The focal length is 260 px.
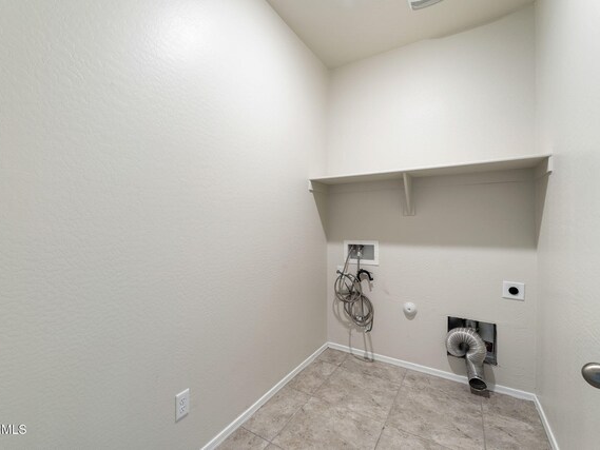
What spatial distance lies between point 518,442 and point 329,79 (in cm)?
298

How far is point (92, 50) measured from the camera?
90 centimetres

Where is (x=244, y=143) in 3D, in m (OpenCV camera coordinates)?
(-0.34, -0.49, 1.58)

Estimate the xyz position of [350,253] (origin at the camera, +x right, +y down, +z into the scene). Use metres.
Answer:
(0.46, 0.26, 2.48)

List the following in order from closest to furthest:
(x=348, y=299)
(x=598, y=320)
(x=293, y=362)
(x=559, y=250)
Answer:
(x=598, y=320) < (x=559, y=250) < (x=293, y=362) < (x=348, y=299)

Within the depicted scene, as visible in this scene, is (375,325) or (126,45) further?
(375,325)

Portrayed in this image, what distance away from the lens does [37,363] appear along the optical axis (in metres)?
0.79

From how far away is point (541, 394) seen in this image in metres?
1.71

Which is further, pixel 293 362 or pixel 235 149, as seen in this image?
pixel 293 362

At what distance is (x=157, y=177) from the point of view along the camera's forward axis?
1.12m

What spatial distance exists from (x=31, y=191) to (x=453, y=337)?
97.6 inches

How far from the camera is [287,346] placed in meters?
2.00

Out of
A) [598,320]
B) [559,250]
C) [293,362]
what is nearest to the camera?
[598,320]

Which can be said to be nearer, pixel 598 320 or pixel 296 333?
pixel 598 320

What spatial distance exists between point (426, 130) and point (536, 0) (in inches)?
37.9

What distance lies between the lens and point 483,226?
1.99 m

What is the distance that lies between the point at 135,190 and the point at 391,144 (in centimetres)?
200

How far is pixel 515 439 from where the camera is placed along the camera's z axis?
151cm

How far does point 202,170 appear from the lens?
132cm

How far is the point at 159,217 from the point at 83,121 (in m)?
0.43

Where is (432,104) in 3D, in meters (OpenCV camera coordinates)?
(1.05, -0.96, 2.15)

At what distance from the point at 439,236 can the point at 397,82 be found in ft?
4.40

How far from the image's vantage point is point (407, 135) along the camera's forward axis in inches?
88.0
